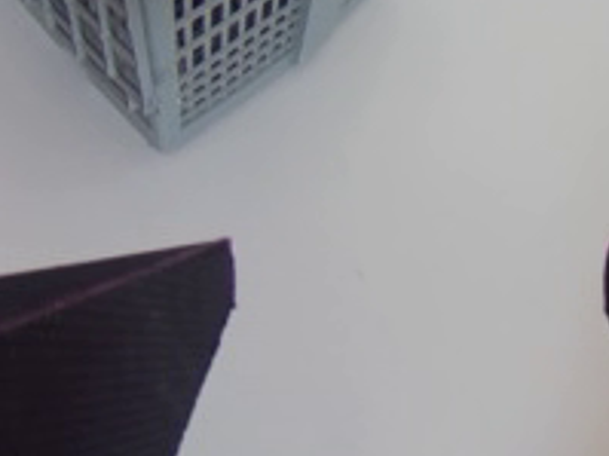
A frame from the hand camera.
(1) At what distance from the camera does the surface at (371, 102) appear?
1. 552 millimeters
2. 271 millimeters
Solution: 2. 271 millimeters
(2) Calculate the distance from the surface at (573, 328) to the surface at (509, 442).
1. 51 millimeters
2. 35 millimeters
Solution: 1. 51 millimeters
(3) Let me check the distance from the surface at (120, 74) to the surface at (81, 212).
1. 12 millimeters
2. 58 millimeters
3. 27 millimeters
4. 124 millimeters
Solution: 2. 58 millimeters
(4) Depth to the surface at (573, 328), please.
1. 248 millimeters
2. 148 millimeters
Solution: 1. 248 millimeters
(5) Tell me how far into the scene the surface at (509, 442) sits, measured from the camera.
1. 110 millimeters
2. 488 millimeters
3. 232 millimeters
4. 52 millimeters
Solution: 3. 232 millimeters
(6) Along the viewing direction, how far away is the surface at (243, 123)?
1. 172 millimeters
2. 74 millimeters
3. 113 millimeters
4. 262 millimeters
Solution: 4. 262 millimeters
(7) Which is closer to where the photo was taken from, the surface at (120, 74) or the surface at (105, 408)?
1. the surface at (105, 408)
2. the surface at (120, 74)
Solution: 1. the surface at (105, 408)
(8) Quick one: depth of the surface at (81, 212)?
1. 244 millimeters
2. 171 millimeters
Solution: 1. 244 millimeters
